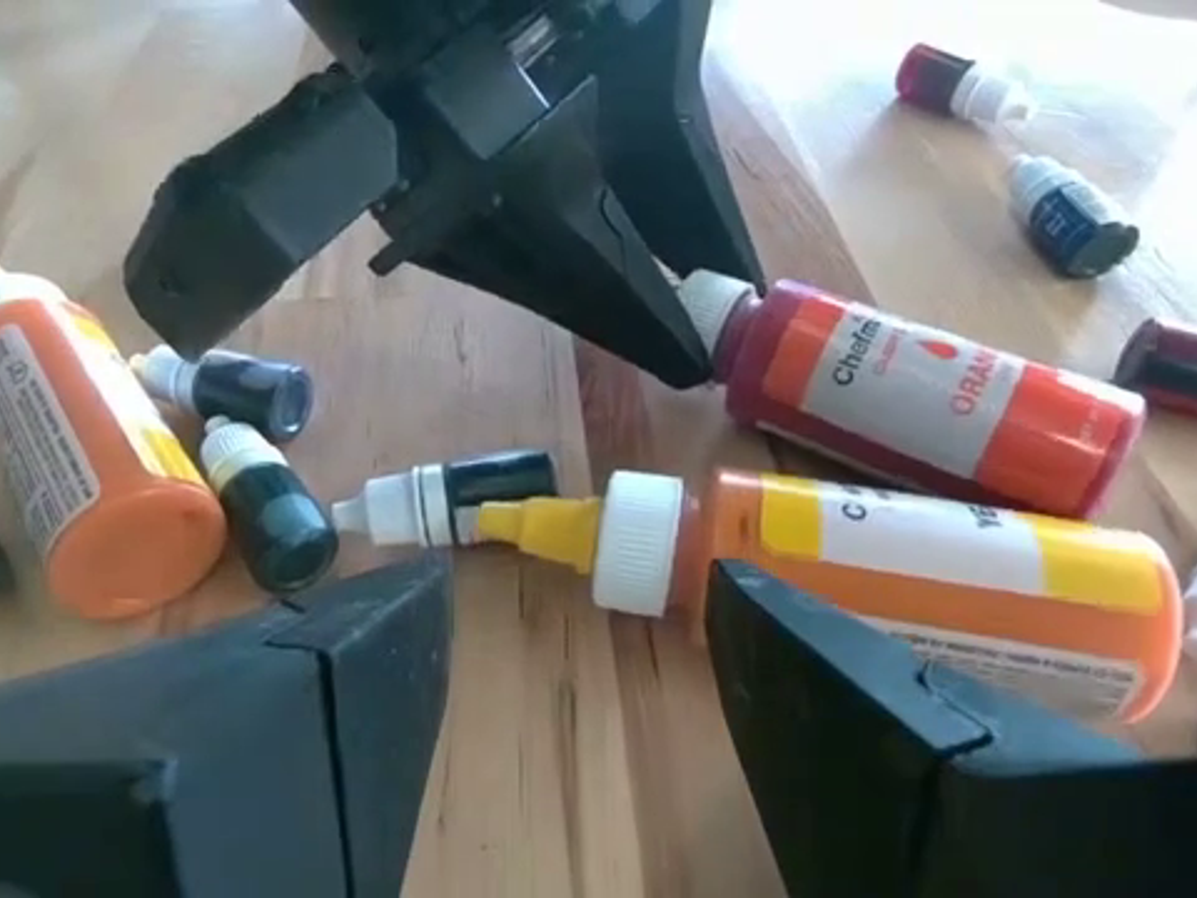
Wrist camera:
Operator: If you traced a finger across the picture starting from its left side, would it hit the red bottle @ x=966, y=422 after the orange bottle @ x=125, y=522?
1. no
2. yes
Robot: 2
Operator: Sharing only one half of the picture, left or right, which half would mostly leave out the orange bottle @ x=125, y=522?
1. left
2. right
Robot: 2
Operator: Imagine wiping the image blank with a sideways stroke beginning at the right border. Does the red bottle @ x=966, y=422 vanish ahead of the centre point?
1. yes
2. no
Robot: 1
